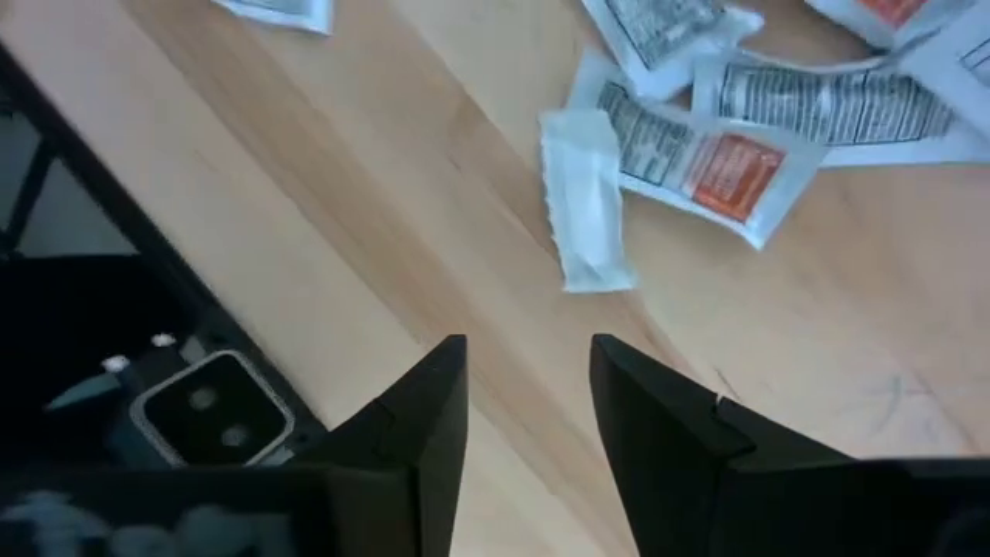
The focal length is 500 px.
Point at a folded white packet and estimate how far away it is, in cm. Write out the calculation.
Position in the image: (590, 220)
Opposite edges: (573, 108), (597, 292)
Apparent span = √((597 - 573)² + (292 - 108)²) = 186 px
Actual span ≈ 5.6 cm
Depth = focal length × actual span / apparent span = 500 × 5.6 / 186 = 15.1 cm
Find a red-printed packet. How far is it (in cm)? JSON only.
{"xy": [704, 157], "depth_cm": 13.4}
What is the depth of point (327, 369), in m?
0.210
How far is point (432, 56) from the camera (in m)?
0.151
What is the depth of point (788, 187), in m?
0.127
